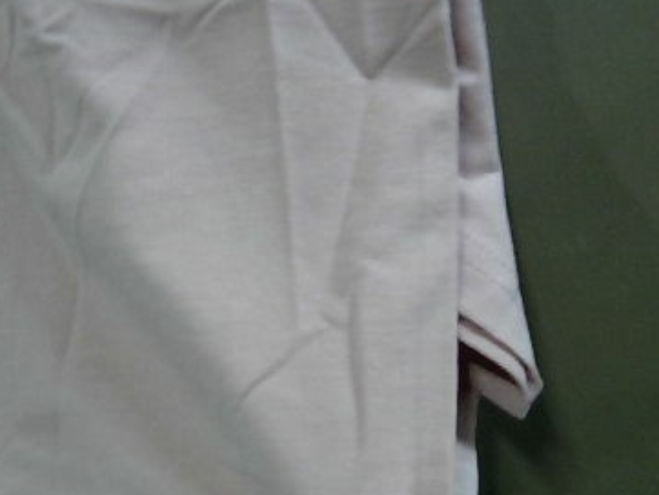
<question>Of the point at (91, 393) and the point at (477, 190), which sits deeper in the scene?</question>
<answer>the point at (91, 393)</answer>
<question>does the camera sit more than 10 cm from the point at (448, 397)</question>
<answer>yep</answer>
<question>Please determine how far apart the point at (119, 104) and the point at (375, 33) are.</question>
<answer>about 7.5 cm</answer>
<question>Give me the range from the camera to the point at (375, 33).</question>
<answer>about 22.4 cm</answer>
